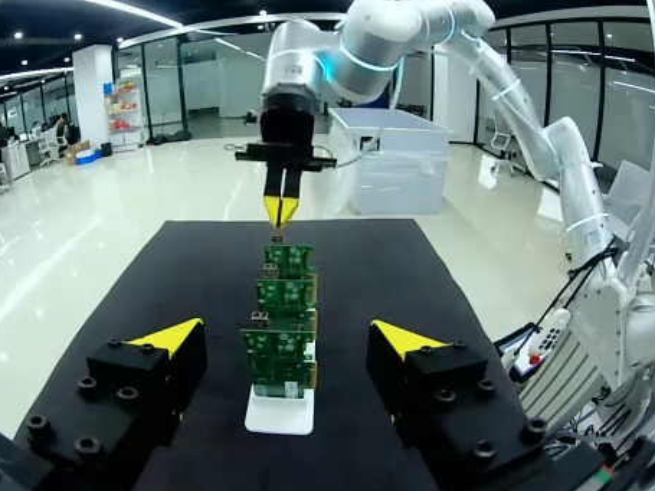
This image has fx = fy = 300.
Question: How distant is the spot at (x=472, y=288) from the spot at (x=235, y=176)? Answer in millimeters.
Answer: 2976 mm.

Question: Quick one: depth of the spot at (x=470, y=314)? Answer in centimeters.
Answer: 49.4 cm.

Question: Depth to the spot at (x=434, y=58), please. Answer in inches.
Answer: 180.9 in.

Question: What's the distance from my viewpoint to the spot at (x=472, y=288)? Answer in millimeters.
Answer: 1811 mm.

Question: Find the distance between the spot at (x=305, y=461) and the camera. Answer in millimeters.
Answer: 277 mm.

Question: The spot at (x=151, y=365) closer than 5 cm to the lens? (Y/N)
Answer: N.

